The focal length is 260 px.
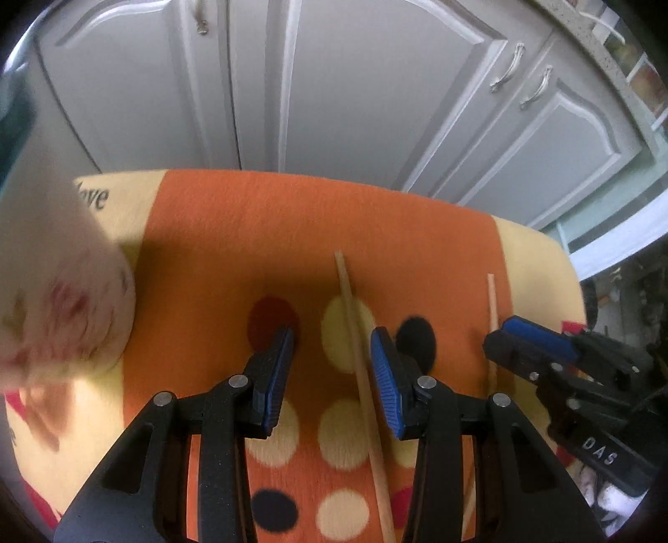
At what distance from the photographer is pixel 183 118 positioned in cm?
36.9

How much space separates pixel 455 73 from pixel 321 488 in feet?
1.60

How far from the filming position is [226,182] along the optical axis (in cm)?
15.4

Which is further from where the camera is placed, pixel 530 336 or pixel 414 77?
pixel 414 77

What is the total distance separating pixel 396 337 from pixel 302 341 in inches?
2.08

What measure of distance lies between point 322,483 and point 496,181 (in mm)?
631

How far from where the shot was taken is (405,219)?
0.549 feet

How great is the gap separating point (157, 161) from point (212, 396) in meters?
0.63

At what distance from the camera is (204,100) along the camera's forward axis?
337 mm

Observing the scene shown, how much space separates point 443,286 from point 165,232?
181 mm

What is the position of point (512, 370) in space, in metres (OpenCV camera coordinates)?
(0.103, 0.055, 0.111)

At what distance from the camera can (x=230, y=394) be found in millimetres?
71

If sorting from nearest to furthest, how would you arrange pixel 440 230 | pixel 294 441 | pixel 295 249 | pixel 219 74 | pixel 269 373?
pixel 269 373 → pixel 294 441 → pixel 295 249 → pixel 440 230 → pixel 219 74

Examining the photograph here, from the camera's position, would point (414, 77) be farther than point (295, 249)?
Yes

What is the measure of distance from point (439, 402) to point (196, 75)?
1.614ft

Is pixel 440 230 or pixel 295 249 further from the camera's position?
pixel 440 230

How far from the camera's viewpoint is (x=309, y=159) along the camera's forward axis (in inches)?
19.42

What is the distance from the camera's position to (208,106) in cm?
35.1

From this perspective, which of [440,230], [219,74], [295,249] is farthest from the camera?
[219,74]

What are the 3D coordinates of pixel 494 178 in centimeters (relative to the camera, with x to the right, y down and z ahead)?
(37.7, -21.7, 47.2)

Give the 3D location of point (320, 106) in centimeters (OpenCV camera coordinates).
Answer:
(-1.6, -27.9, 36.6)

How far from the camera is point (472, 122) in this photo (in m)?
0.35

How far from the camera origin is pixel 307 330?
0.13 m
